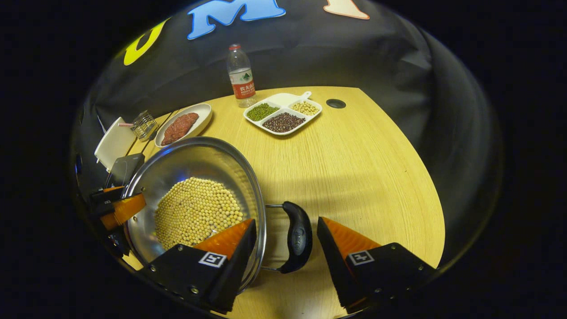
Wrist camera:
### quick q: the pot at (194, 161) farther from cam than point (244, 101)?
nope

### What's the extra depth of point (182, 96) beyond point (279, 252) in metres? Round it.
0.29 meters

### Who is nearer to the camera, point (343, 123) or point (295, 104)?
point (343, 123)

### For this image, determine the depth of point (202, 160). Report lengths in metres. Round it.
0.21 meters

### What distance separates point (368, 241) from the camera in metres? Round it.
0.08 meters

